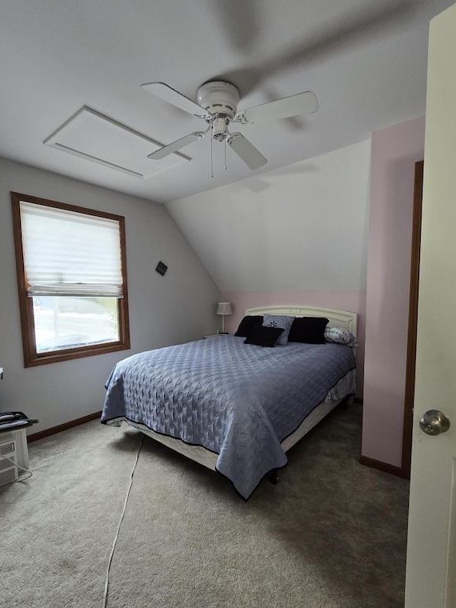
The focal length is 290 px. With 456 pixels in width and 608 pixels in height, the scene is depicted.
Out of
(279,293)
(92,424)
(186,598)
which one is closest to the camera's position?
(186,598)

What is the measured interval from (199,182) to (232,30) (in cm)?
192

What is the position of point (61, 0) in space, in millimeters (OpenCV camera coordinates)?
(-674, -1221, 1229)

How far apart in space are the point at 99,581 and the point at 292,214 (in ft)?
10.9

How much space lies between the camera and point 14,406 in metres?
2.60

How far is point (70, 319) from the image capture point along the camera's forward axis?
3.10 m

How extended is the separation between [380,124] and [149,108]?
5.26ft

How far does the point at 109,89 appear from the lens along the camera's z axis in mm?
1738

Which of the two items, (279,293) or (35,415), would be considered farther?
(279,293)

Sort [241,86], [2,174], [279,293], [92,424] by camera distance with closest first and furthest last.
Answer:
[241,86] < [2,174] < [92,424] < [279,293]

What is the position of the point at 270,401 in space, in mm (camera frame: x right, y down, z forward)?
(282, 659, 1916)

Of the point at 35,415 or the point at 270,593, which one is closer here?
the point at 270,593

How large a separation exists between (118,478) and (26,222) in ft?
7.97

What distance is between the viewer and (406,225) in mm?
2063

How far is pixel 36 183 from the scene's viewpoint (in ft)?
9.19

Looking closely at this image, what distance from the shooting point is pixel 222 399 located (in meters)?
1.88

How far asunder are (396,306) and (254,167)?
56.5 inches

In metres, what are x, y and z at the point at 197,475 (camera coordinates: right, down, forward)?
(-0.23, 1.30, 2.11)

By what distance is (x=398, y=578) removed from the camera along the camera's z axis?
132 centimetres

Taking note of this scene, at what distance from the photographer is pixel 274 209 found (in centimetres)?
334

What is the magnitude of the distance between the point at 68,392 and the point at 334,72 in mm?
3392

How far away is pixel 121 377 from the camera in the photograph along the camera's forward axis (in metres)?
2.60
